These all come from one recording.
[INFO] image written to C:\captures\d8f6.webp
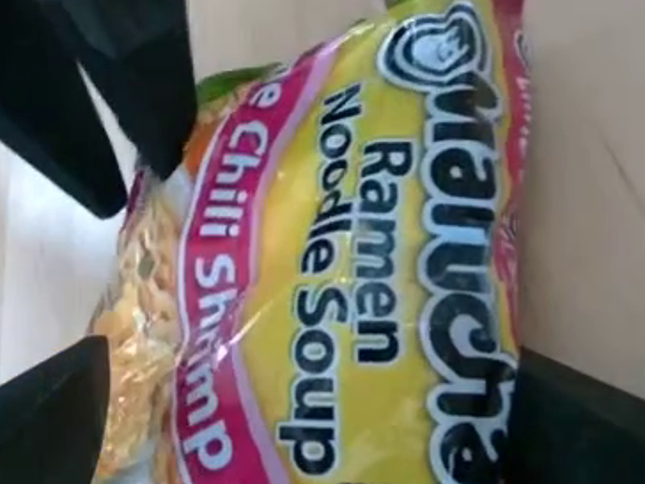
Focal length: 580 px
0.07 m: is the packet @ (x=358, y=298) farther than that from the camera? yes
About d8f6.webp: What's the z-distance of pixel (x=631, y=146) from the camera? approximately 0.117 m
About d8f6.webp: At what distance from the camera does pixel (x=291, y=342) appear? approximately 0.088 m
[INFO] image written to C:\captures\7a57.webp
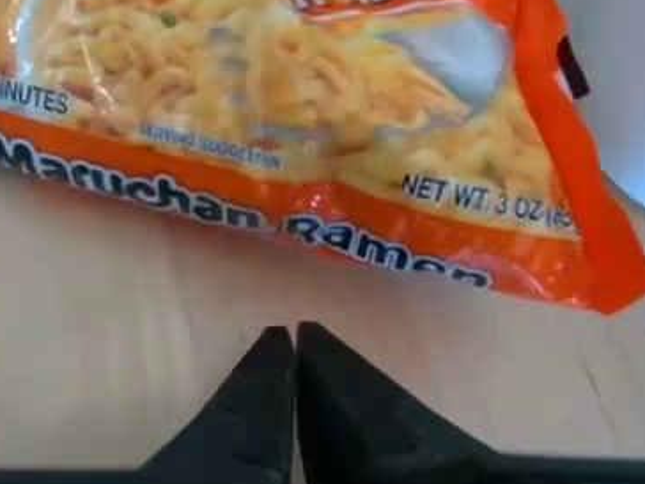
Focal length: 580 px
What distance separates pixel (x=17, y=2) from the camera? approximately 0.100 m
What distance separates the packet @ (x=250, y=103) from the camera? approximately 0.099 m
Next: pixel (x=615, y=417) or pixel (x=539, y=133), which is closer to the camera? pixel (x=539, y=133)
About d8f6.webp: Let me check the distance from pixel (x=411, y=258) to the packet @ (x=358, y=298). approximately 0.010 m
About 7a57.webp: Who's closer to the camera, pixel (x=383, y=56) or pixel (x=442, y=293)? pixel (x=383, y=56)
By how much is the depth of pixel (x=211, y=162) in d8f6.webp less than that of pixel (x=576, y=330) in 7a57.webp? 0.027 m
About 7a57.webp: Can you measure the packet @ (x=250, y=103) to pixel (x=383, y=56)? approximately 0.025 m
